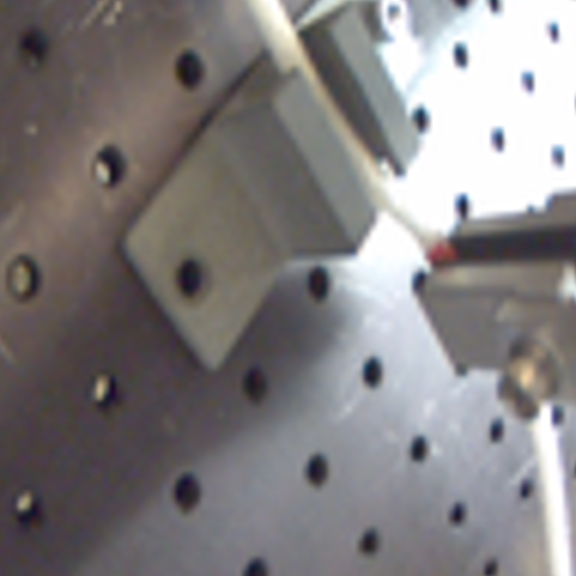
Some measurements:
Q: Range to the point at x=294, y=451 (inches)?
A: approximately 6 in
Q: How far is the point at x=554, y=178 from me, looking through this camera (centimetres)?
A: approximately 21 cm
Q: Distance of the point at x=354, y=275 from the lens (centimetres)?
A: approximately 16 cm
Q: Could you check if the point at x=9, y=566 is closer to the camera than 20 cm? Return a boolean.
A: true
